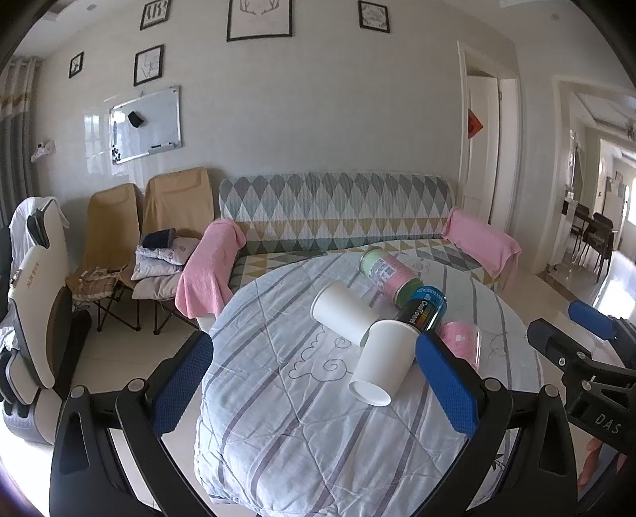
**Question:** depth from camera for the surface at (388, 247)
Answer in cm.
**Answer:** Around 145.1 centimetres

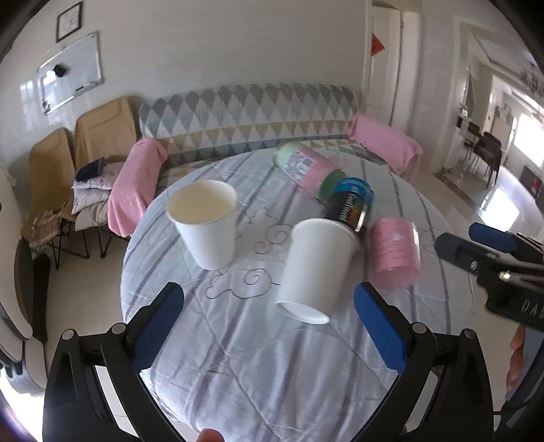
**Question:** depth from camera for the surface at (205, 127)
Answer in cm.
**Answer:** Around 113.8 centimetres

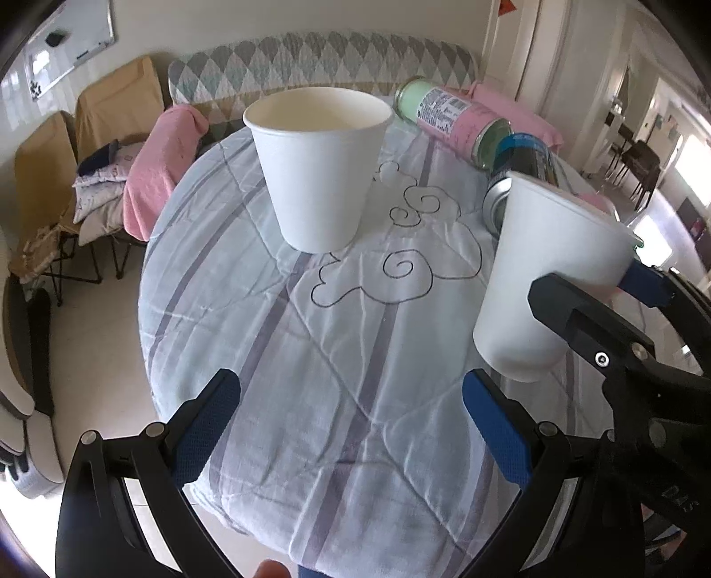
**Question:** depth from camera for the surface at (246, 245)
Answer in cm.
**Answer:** Around 17.0 centimetres

